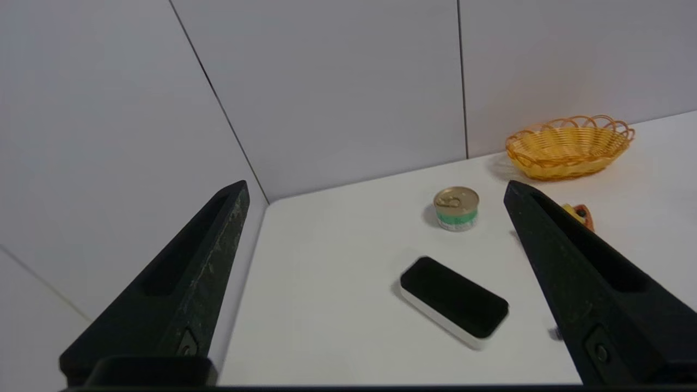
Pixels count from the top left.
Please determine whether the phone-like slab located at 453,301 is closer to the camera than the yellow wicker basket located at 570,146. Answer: Yes.
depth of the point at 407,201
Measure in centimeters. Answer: About 59.1 cm.
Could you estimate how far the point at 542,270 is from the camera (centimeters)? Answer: About 10.0 cm.
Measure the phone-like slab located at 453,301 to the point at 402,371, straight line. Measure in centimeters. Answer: About 9.5 cm.
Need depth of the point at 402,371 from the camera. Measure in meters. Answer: About 0.383 m.
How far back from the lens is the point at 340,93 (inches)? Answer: About 22.8 in.
